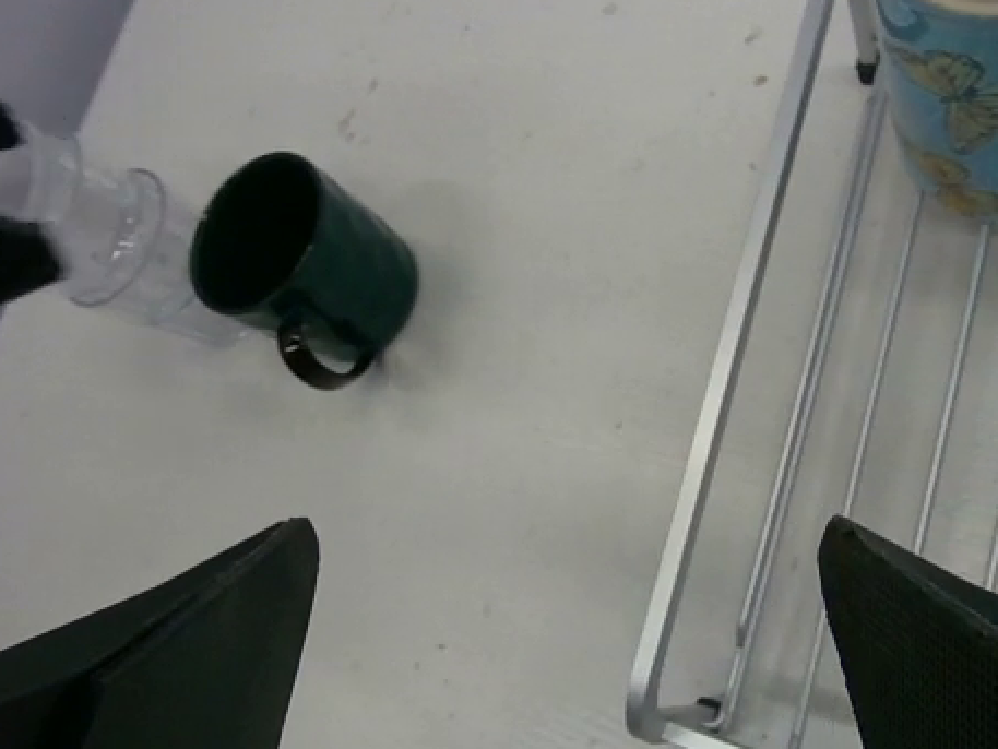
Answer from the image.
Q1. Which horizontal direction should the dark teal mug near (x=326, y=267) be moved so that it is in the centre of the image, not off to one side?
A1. right

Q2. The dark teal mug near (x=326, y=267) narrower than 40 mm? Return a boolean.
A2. false

